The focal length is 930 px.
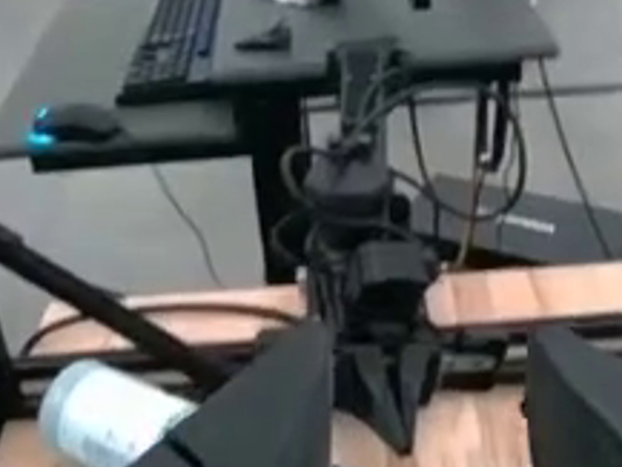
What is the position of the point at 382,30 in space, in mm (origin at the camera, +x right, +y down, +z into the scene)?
(100, -283, 1285)

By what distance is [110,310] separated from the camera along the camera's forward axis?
85.7cm

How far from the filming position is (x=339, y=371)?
26.48 inches

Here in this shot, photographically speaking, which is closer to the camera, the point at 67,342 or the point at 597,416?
the point at 597,416

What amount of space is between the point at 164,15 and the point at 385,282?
0.99 metres

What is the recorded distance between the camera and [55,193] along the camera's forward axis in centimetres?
285.1

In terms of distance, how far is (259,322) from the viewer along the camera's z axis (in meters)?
1.00

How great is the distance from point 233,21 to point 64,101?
26.4cm

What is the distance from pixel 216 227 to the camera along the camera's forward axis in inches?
103.29

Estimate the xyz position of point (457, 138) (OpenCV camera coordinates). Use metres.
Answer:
(0.465, -0.301, 2.942)

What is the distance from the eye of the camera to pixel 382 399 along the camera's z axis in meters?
0.64

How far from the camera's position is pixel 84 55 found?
1.44 meters

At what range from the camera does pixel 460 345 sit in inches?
36.83

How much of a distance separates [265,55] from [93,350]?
1.559ft

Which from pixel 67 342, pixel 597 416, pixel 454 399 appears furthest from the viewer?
pixel 67 342

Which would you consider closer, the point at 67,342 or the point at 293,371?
the point at 293,371

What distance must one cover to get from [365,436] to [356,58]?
356 mm

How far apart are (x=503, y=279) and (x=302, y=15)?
20.90 inches

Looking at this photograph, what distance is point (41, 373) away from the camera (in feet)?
3.11

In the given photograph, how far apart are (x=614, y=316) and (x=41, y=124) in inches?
30.23

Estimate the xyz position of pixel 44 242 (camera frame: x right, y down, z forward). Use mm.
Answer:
(-744, 22, 2646)

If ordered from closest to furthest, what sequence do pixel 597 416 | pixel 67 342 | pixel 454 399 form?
pixel 597 416 → pixel 454 399 → pixel 67 342
